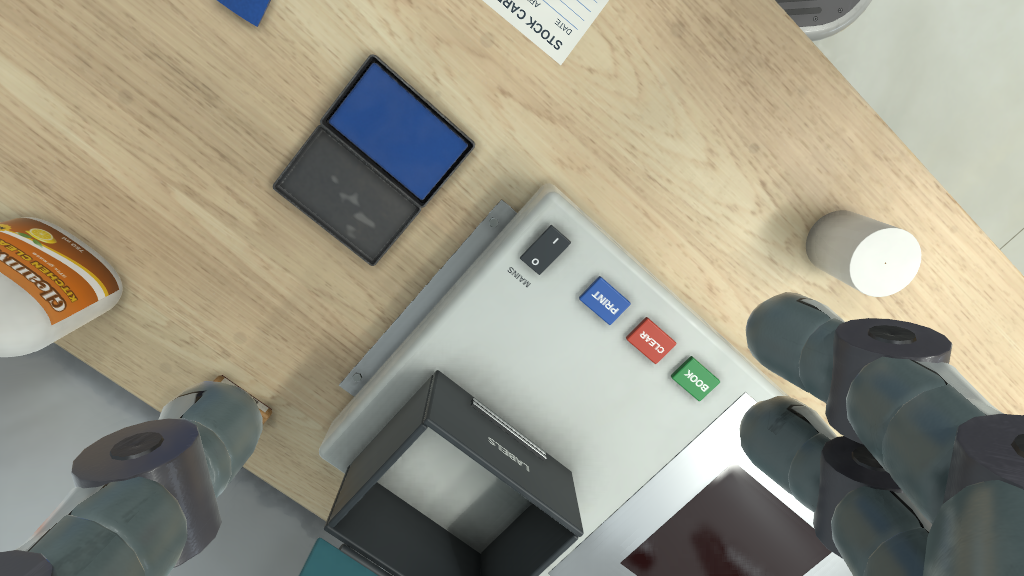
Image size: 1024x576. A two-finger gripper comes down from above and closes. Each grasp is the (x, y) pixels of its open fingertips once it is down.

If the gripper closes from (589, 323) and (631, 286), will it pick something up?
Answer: Yes

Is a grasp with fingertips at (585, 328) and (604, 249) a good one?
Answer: No

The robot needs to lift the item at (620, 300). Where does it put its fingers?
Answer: [[581, 317], [620, 276]]

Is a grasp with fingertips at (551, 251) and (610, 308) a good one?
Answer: No

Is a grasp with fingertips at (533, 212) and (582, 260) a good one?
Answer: Yes

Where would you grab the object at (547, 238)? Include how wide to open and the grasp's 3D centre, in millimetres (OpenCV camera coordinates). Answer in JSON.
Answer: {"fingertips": [[518, 215], [584, 270]], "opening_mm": 71, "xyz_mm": [32, -36, 496]}

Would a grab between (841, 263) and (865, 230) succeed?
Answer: No

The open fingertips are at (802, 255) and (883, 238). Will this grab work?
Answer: No

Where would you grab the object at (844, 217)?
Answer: [[838, 293], [889, 210]]

